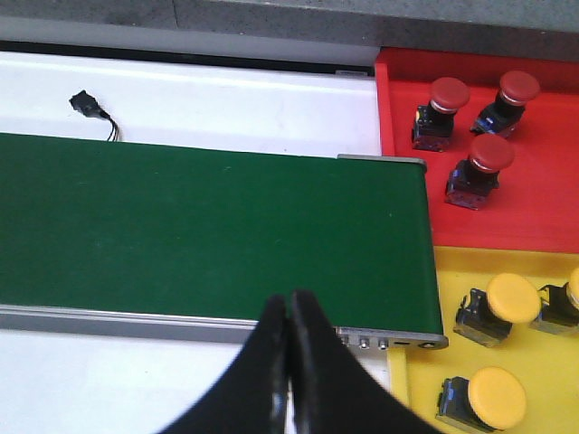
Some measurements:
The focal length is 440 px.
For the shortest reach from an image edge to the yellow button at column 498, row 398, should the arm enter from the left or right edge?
right
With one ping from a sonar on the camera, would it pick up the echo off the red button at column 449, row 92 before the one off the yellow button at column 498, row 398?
no
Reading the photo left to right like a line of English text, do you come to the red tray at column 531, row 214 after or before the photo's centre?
after
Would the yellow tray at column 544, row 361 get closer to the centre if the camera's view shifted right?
yes
